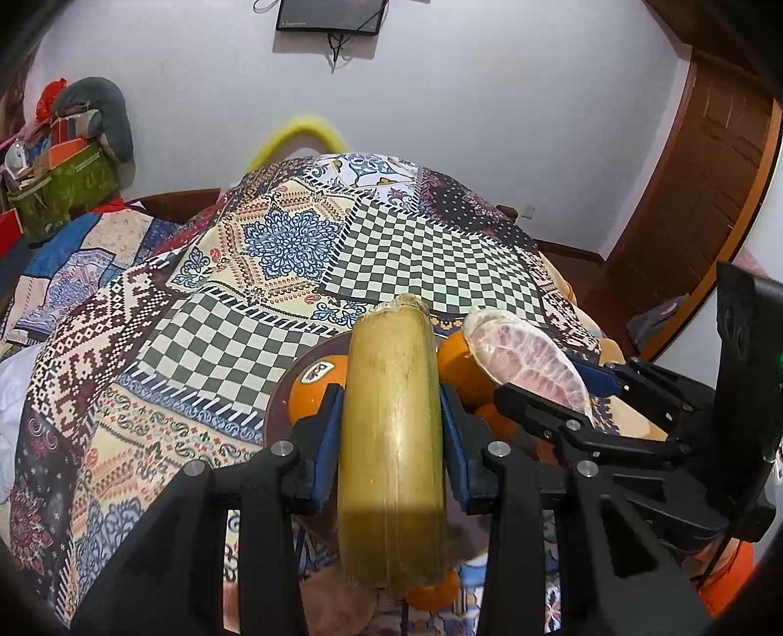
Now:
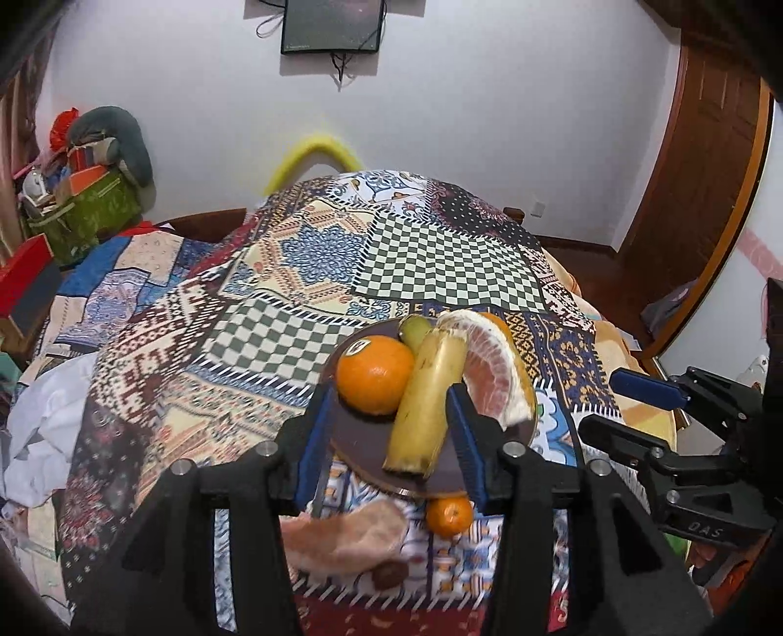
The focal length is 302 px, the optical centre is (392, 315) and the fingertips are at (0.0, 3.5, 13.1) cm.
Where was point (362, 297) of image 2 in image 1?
[332, 297]
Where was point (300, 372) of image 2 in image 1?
[247, 393]
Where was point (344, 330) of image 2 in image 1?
[306, 339]
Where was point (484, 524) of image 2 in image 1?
[471, 592]
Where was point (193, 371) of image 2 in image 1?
[123, 382]
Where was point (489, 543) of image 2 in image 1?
[476, 613]
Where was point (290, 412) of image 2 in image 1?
[231, 446]
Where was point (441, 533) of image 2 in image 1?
[417, 604]
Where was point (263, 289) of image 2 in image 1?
[215, 282]
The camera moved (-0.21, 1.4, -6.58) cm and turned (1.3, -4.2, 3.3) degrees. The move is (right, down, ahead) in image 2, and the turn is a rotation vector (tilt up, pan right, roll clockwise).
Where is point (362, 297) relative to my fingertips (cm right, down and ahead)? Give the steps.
Same point in image 1: (332, 297)
Lens distortion: small
Without the rotation = (332, 297) rotated by (-1.3, 4.2, -3.3) degrees = (354, 307)
Disparity in y = 307 - 297 = 10 px
Pixels from centre = 307 - 315 = -8 px
Depth = (focal length × move down - pixels from centre × move ahead) / disparity = (302 × 1.4 - (-8) × (-6.58)) / 10 = (422.8 - 52.64) / 10 = 370.16 / 10 = 37.0 cm
Right of the camera = (x - centre x) × depth / focal length = (362 - 392) × 37.0 / 302 = -3.7 cm
Down from the camera = (y - centre y) × depth / focal length = (297 - 315) × 37.0 / 302 = -2.2 cm
From the fingertips = (right, down, depth) - fingertips = (-3.7, -2.2, 37.0) - (0.0, 3.5, 13.1) = (-3.7, -5.7, 23.9) cm
Would the fingertips close on that exact spot? no
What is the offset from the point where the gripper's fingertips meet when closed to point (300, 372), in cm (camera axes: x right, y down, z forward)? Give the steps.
Same point in image 1: (247, 393)
Lens distortion: too large to triangulate
Depth by eye ≈ 26.9 cm
Right of the camera ≈ -8.6 cm
Down from the camera ≈ 5.3 cm
From the fingertips = (right, down, depth) - fingertips = (-8.6, 5.3, 26.9) - (0.0, 3.5, 13.1) = (-8.6, 1.8, 13.8) cm
Would the fingertips close on that exact spot? no
